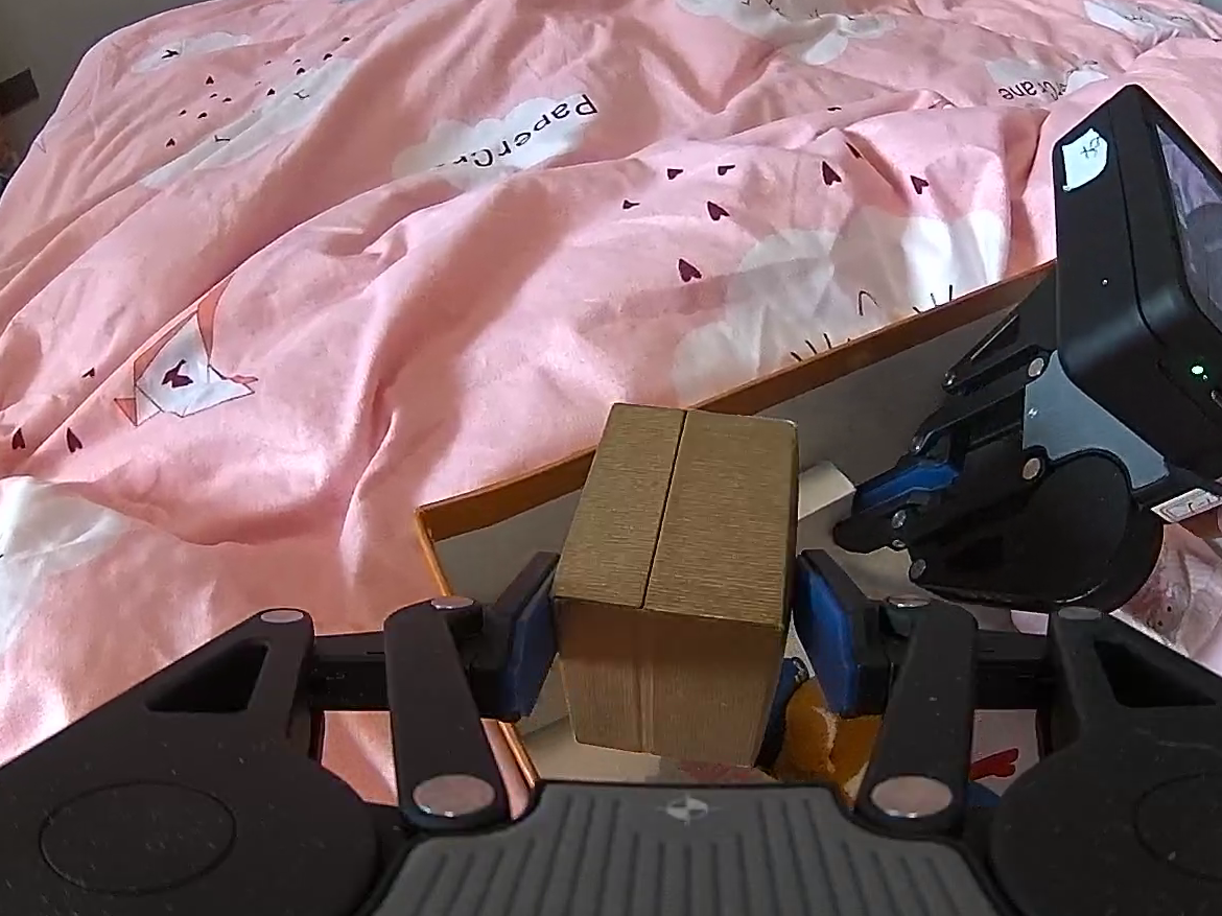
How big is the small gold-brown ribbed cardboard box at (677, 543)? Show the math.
Physical size ≈ 7.4 cm
Opposite edges: (655, 754), (692, 410)
Size in pixels = sqrt((692 - 655)^2 + (754 - 410)^2) = 346 px
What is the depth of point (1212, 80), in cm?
46.5
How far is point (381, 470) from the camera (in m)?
0.325
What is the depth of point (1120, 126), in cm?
15.9
